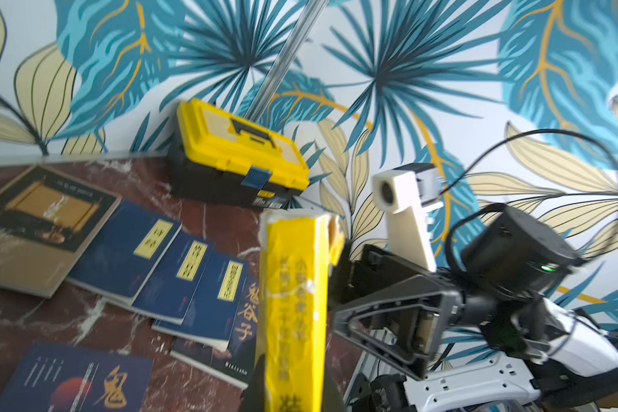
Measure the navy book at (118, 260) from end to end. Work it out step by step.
Actual size ≈ 17.8 cm
Edges: (98, 293), (150, 211)
Size in the image = sqrt((150 - 98)^2 + (293 - 211)^2) = 97 px
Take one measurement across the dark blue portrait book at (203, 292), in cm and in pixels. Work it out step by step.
Actual size ≈ 17.9 cm
Edges: (189, 339), (216, 251)
Size in the image = sqrt((216 - 189)^2 + (339 - 251)^2) = 92 px
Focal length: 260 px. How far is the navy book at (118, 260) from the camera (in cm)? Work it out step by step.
Distance from the camera = focal length * actual size / size in the image = 260 * 17.8 / 97 = 47.7 cm
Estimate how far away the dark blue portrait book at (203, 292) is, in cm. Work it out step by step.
Distance from the camera = focal length * actual size / size in the image = 260 * 17.9 / 92 = 50.6 cm
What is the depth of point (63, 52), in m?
0.431
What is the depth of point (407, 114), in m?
0.665
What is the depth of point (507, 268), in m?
0.223
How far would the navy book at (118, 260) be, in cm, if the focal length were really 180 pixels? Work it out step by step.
Distance from the camera = focal length * actual size / size in the image = 180 * 17.8 / 97 = 33.0 cm
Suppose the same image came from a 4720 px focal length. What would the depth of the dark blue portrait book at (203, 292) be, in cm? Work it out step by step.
Distance from the camera = focal length * actual size / size in the image = 4720 * 17.9 / 92 = 918.3 cm
